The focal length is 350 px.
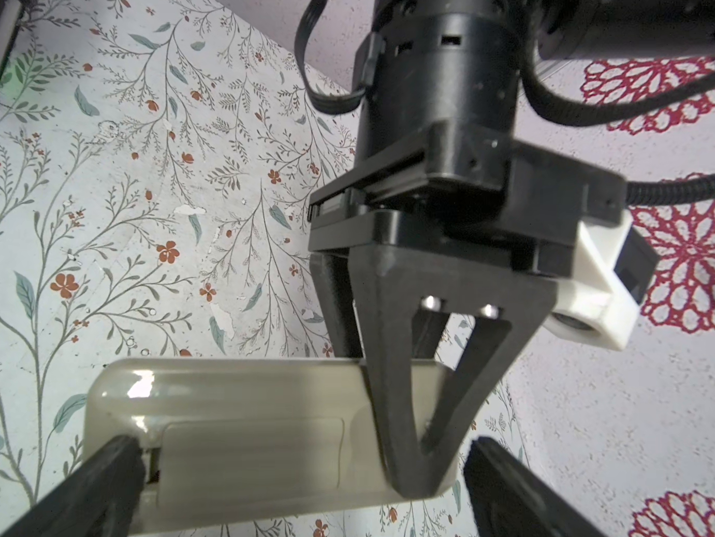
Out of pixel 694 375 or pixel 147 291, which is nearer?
pixel 147 291

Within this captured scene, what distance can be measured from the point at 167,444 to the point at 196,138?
0.316m

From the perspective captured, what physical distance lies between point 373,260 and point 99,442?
3.57 inches

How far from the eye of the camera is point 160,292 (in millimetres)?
258

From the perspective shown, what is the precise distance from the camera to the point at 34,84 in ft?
0.770

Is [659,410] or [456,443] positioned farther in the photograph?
[659,410]

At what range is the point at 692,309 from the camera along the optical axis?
55.6 centimetres

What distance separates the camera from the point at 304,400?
11.3 cm

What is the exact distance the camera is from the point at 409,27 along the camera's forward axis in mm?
131

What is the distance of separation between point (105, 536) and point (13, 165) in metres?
0.261

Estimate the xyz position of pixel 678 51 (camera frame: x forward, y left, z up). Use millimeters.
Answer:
(151, -120, 78)

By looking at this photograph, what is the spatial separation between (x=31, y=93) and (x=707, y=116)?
829 millimetres

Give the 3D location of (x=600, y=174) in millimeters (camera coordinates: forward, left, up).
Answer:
(123, -76, 28)

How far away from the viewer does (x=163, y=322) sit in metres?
0.253

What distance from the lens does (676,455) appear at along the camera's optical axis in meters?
0.543

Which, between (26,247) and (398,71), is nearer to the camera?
(398,71)

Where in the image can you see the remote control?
[241,441]

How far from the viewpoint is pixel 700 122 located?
1.916 feet
